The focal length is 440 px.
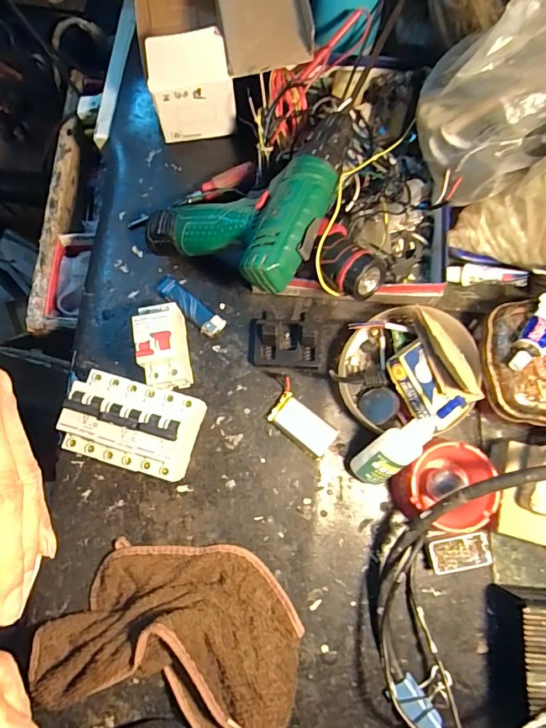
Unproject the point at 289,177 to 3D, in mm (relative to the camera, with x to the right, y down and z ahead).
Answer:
(15, -167, 396)

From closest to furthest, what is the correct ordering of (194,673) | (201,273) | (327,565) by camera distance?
(194,673) → (327,565) → (201,273)

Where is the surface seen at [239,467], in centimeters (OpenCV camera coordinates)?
(-3.3, 10.3, 44.0)

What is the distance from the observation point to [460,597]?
41.9cm

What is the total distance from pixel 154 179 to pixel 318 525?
16.67 inches

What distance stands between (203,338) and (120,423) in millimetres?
131

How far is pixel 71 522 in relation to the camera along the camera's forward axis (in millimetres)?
432

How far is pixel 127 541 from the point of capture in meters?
0.426

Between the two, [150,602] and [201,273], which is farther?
[201,273]

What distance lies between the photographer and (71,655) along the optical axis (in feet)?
1.278

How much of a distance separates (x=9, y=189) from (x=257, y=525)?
1.073m

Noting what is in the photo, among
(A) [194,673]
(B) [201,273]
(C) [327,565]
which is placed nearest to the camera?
(A) [194,673]

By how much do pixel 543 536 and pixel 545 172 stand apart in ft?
1.027

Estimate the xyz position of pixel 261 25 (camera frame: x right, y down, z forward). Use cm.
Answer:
(-1.2, -35.8, 46.7)

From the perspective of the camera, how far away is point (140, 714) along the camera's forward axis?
39.7cm

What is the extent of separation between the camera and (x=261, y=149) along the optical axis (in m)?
0.452

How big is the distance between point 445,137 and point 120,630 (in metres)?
0.529

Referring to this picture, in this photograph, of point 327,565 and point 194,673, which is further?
point 327,565

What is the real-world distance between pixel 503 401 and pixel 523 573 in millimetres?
168

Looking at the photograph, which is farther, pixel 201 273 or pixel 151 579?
pixel 201 273

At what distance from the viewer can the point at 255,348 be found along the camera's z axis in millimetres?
455

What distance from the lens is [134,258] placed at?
493 mm

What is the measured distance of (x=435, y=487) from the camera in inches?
15.76
